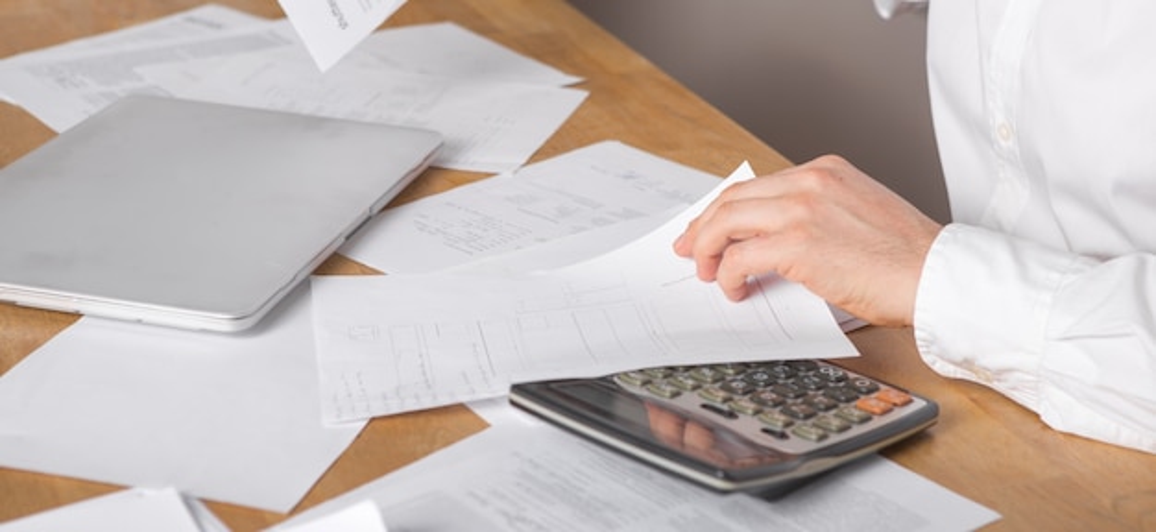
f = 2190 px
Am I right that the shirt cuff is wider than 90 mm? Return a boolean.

false

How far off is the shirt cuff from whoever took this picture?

1043 mm

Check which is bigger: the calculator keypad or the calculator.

the calculator

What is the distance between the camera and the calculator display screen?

979 mm

